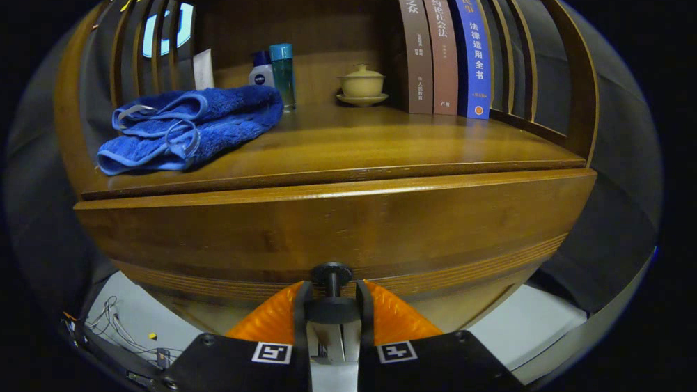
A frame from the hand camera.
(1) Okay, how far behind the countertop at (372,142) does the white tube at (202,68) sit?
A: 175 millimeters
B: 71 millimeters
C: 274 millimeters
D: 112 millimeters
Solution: D
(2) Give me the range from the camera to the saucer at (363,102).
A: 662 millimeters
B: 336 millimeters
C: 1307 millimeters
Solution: B
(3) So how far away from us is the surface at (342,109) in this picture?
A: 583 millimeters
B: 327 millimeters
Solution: B
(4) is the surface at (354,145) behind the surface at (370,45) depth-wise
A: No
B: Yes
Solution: A
